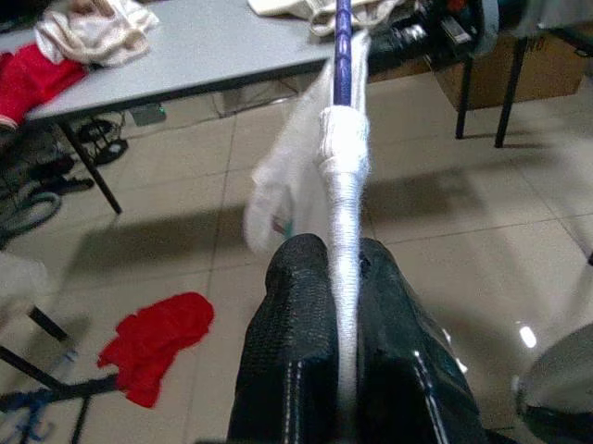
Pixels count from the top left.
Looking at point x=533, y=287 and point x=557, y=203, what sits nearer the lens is point x=533, y=287.
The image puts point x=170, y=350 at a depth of 103 cm.
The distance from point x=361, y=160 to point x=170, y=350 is 108 cm.
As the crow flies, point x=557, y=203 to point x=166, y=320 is 128 cm.
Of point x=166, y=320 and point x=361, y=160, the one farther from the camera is point x=166, y=320.
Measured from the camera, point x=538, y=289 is 102 cm away.
